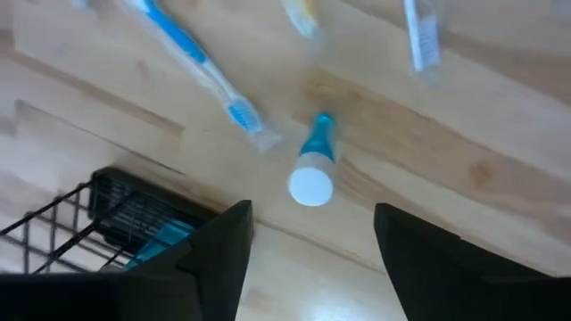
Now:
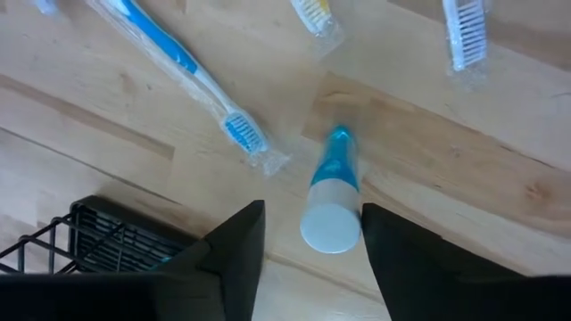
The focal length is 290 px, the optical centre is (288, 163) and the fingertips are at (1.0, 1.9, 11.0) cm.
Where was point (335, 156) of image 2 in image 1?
[317, 135]
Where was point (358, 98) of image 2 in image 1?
[338, 90]
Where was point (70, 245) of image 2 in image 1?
[89, 210]
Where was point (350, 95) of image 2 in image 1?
[332, 88]
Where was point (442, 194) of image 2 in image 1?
[405, 171]
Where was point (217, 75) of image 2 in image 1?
[222, 66]
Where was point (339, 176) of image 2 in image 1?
[320, 151]
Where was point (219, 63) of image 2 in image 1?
[224, 56]
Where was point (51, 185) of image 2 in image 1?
[70, 155]
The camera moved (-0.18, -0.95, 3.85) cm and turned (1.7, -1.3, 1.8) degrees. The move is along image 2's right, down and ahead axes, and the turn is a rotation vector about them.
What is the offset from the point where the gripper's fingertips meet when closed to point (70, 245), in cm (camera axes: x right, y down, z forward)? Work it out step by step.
In image 1: (89, 210)
Lens distortion: small
With the camera's turn undone = (89, 210) rotated by (-1.7, 1.3, -1.8) degrees = (99, 224)
Shift in x = 99 - 70 = 29 px
Pixels from centre = 99 - 288 = -189 px
Depth = (focal length * move right - pixels from centre * move ahead) / shift = (290 * (-0.18) - (-189) * 3.85) / 29 = (-52.2 - (-727.65)) / 29 = 675.45 / 29 = 23.3 cm
Right of the camera: about -17.7 cm
Down from the camera: about 6.7 cm
Offset = (right, down, depth) - fingertips = (-17.7, 6.7, 23.3) - (1.0, 1.9, 11.0) = (-18.7, 4.8, 12.3) cm
Is that point where the fingertips would close? no
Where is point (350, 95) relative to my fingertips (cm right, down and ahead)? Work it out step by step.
In image 1: (332, 88)
Lens distortion: small
With the camera's turn undone = (332, 88) rotated by (-1.7, 1.3, -1.8) degrees = (336, 95)
Shift in x = 336 - 350 = -14 px
Pixels from centre = 336 - 288 = 48 px
Depth = (focal length * move right - pixels from centre * move ahead) / shift = (290 * (-0.18) - 48 * 3.85) / (-14) = (-52.2 - 184.8) / (-14) = -237 / (-14) = 16.9 cm
Right of the camera = (x - centre x) * depth / focal length = (350 - 288) * 16.9 / 290 = 3.6 cm
Down from the camera = (y - centre y) * depth / focal length = (95 - 163) * 16.9 / 290 = -4.0 cm
Offset = (right, down, depth) - fingertips = (3.6, -4.0, 16.9) - (1.0, 1.9, 11.0) = (2.6, -5.9, 5.9) cm
Is that point where the fingertips would close? no
